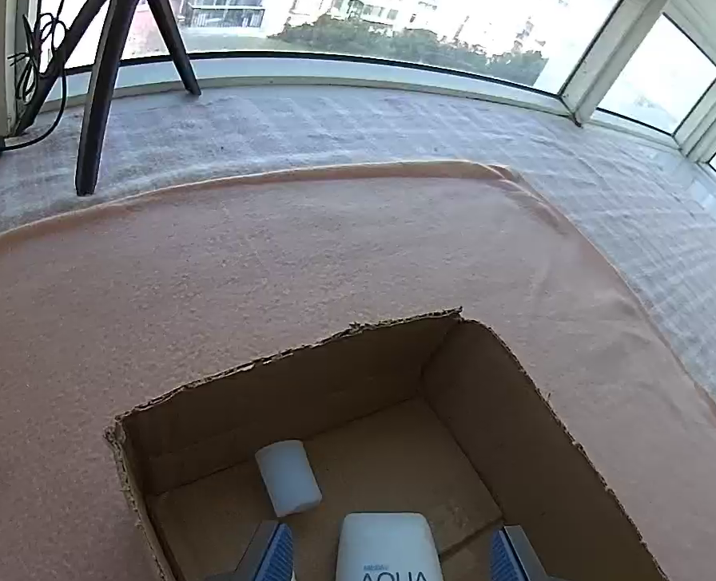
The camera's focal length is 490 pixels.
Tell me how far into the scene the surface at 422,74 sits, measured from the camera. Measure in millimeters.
Approx. 644 millimeters.
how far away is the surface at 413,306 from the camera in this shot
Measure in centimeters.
Approx. 31.8 centimeters.
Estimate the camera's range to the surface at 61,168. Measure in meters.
Approx. 0.323 meters.
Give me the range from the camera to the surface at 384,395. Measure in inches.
Approx. 9.4 inches.
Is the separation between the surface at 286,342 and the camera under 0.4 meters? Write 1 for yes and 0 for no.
1
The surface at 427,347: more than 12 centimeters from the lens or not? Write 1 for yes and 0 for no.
1
